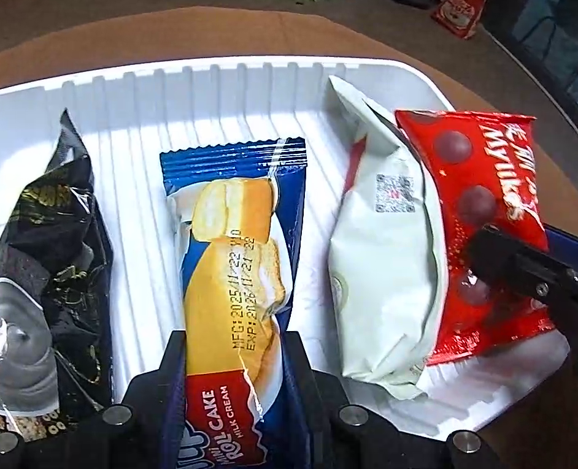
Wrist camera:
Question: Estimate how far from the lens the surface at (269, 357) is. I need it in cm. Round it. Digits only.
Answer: 11

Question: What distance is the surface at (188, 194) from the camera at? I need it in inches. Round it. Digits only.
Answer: 5

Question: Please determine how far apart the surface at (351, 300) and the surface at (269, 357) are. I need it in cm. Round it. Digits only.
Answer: 4

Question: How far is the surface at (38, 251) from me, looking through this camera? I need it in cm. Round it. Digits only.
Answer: 11

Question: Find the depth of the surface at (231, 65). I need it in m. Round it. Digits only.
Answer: 0.18

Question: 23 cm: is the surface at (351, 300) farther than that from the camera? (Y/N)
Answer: N.

